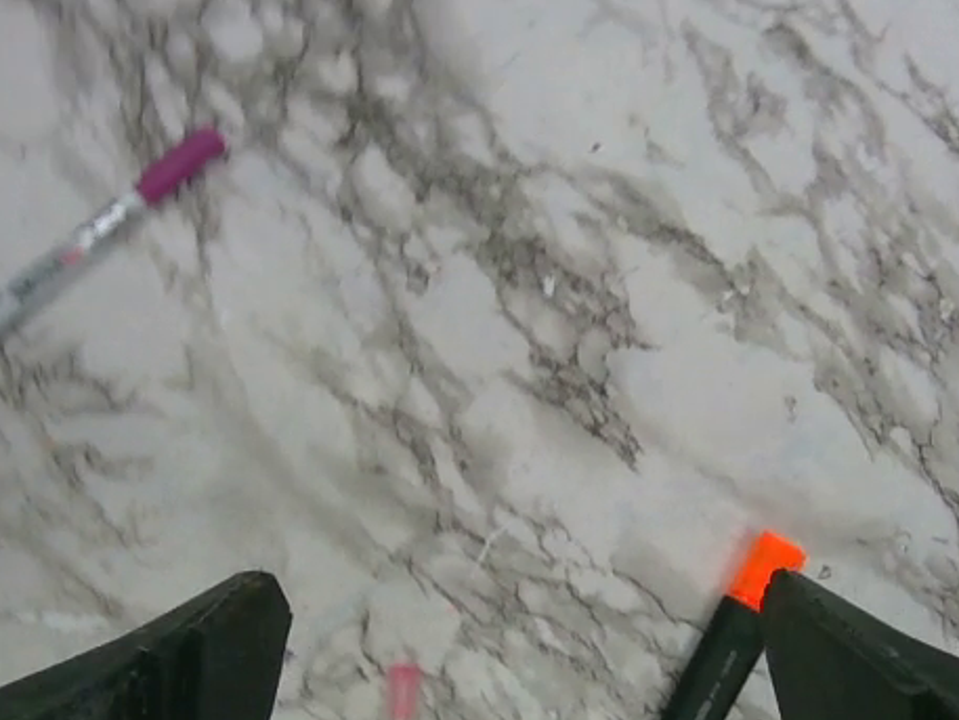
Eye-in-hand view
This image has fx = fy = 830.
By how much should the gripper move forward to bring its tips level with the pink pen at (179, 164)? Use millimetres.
237

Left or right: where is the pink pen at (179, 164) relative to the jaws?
left

